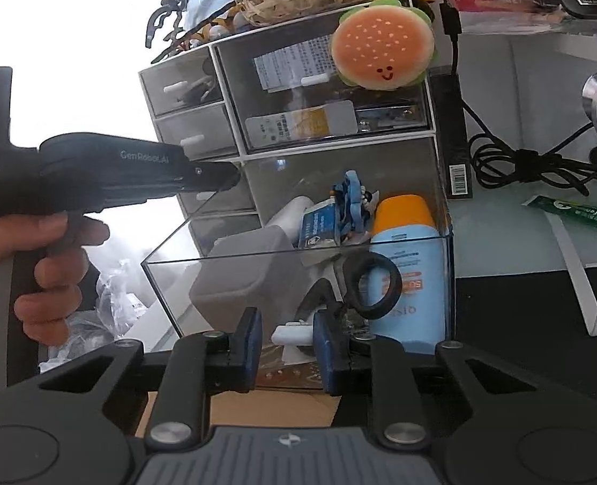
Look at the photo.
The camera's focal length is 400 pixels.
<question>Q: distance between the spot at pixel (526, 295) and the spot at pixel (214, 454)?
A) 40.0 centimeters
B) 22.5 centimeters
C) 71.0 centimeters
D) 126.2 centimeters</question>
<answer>B)</answer>
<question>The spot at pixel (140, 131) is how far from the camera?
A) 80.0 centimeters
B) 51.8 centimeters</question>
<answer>B)</answer>
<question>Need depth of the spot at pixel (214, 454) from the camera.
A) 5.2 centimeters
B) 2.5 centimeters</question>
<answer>A)</answer>
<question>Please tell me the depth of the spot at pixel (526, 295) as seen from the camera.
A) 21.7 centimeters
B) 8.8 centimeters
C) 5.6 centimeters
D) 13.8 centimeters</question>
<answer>A)</answer>
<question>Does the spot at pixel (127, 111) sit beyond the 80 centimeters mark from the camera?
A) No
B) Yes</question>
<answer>A)</answer>
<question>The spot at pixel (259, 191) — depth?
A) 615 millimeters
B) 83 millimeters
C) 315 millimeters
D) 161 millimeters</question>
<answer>C)</answer>
